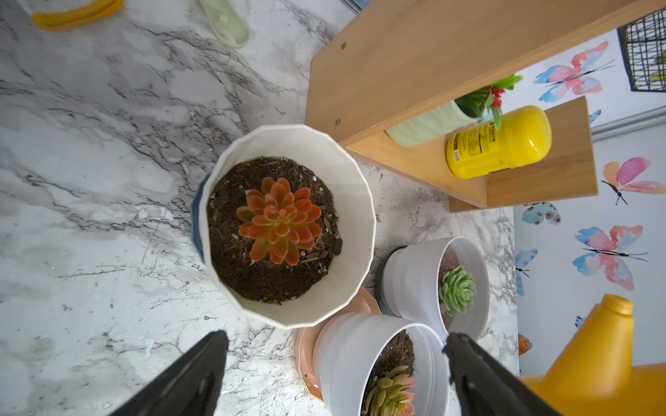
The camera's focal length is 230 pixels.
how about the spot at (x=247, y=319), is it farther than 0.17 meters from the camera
Yes.
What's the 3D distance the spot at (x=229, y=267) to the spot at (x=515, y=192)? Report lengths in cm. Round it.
48 centimeters.
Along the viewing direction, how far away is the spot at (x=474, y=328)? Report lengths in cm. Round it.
32 centimeters.
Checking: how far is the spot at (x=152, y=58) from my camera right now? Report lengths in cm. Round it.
23 centimeters.
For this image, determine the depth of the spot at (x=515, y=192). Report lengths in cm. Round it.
43 centimeters.
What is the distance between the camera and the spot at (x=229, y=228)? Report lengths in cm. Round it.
18 centimeters.
